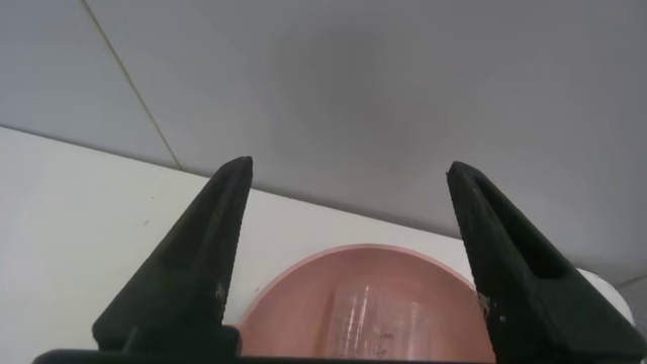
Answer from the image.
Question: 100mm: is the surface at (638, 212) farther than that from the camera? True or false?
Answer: true

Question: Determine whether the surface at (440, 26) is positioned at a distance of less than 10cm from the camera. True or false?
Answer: false

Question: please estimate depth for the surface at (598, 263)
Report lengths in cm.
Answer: 25.2

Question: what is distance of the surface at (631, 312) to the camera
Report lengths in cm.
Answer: 24.8

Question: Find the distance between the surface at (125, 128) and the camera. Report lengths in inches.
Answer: 11.5

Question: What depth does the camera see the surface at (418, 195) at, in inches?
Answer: 9.8

